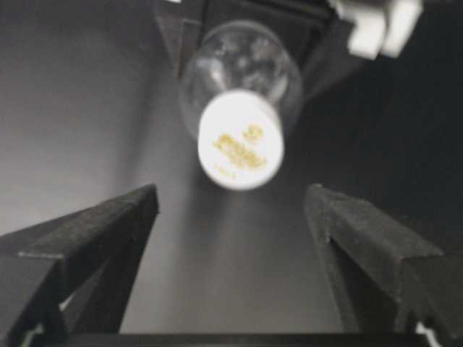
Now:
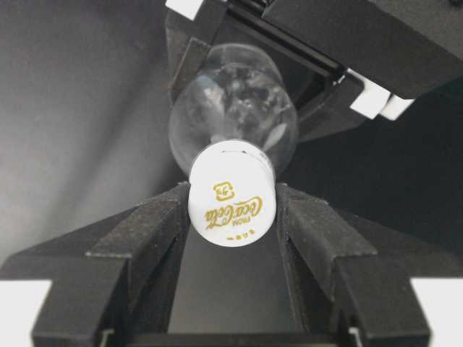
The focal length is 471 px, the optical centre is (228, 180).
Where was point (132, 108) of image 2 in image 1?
[150, 106]
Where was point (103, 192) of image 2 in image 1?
hidden
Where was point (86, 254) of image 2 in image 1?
on the gripper
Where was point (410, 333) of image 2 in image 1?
on the gripper
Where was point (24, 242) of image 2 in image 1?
hidden
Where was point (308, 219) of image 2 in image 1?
on the gripper
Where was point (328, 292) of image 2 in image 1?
on the gripper
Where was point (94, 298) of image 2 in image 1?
on the gripper
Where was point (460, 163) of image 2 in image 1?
out of view
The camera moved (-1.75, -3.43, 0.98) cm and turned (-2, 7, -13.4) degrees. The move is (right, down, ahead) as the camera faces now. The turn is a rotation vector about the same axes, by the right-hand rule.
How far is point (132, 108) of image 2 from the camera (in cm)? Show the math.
Same point in image 1: (150, 106)
Lens distortion: small
Corrected for the turn = (150, 106) rotated by (2, -7, 13.4) degrees = (111, 64)
Parallax in y = 64 − 108 = -44 px
Pixels from centre = 64 − 180 = -116 px
Depth = (focal length × move down − pixels from centre × move ahead) / parallax = (471 × (-3.43) − (-116) × 0.98) / (-44) = (-1615.53 − (-113.68)) / (-44) = -1501.85 / (-44) = 34.1 cm
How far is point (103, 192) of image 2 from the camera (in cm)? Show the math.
Same point in image 1: hidden, so can't triangulate
Depth by eye ≈ 37.2 cm
